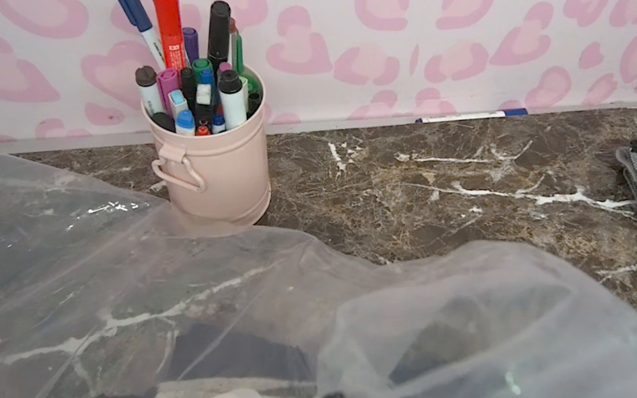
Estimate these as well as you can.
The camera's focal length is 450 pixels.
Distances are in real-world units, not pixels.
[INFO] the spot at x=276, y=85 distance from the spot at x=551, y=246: 0.317 metres
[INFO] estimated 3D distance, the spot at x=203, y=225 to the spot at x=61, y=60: 0.209 metres
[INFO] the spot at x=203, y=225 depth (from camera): 0.396 metres
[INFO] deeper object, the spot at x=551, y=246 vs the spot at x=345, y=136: The spot at x=345, y=136
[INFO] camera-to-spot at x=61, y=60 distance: 0.437 metres
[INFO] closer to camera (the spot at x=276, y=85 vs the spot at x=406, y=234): The spot at x=406, y=234
